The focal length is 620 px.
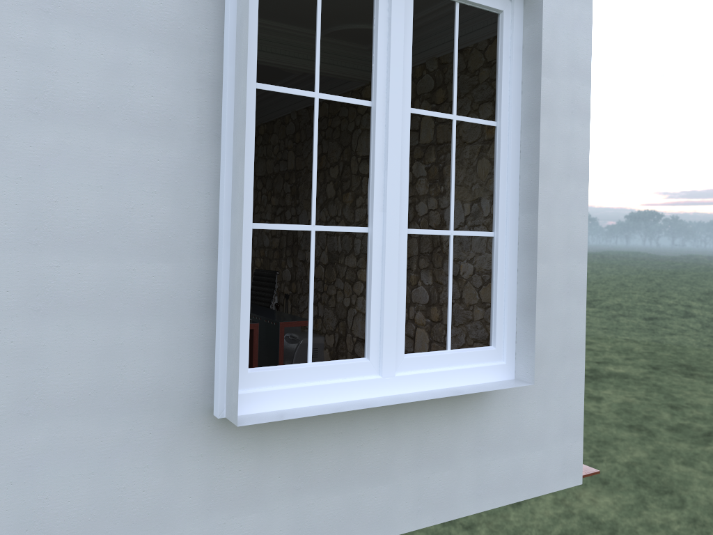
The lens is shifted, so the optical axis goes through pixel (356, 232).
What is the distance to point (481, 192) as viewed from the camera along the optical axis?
431 cm

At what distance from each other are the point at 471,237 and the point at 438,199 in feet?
1.59

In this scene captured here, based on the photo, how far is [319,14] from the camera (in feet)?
8.35

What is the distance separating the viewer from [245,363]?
2362 millimetres

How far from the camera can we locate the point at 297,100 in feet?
22.3

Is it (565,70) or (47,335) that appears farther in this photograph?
(565,70)

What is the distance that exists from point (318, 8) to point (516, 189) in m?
1.31

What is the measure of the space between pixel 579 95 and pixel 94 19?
2579 mm

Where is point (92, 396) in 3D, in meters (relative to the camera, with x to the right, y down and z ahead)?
(-0.94, 0.58, 2.19)

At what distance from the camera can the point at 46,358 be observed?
6.94 ft

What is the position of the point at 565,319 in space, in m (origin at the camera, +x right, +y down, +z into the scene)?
(1.17, 0.49, 3.47)

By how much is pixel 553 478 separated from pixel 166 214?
2563 millimetres

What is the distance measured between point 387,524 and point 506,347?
39.6 inches

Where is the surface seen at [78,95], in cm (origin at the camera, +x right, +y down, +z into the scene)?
(-98, -48, 216)

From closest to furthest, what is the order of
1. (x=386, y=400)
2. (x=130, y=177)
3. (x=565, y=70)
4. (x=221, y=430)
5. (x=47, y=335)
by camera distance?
(x=47, y=335) < (x=130, y=177) < (x=221, y=430) < (x=386, y=400) < (x=565, y=70)

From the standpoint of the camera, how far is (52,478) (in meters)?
2.13

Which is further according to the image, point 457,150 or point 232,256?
point 457,150

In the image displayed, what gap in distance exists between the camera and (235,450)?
247cm

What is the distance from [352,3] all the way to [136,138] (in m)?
2.51

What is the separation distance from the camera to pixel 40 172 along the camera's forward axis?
2104mm

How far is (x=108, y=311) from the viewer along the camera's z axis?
87.4 inches

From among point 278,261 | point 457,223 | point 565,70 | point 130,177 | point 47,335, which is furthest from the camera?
point 278,261

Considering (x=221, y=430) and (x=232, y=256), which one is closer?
(x=232, y=256)
